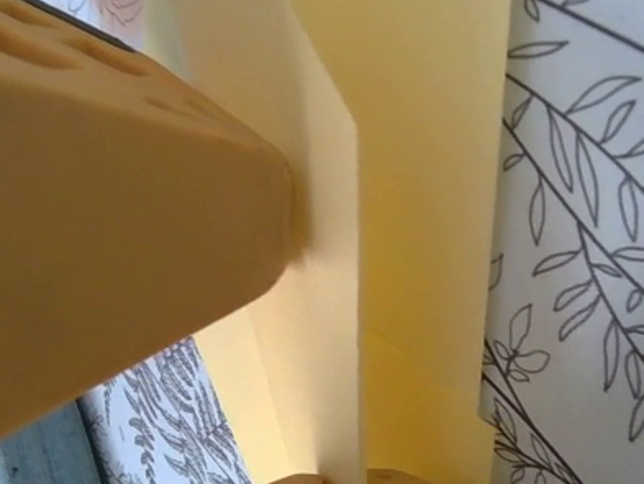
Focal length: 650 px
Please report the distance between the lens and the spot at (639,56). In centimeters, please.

I'd say 6.4 cm.

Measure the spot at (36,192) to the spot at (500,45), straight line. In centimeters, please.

Best guess: 5.2 cm.

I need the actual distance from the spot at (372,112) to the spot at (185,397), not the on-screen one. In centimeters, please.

Around 10.4 cm, point to point.

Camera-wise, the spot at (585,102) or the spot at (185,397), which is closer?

Pretty sure it's the spot at (585,102).

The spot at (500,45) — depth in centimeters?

Roughly 7.5 cm.

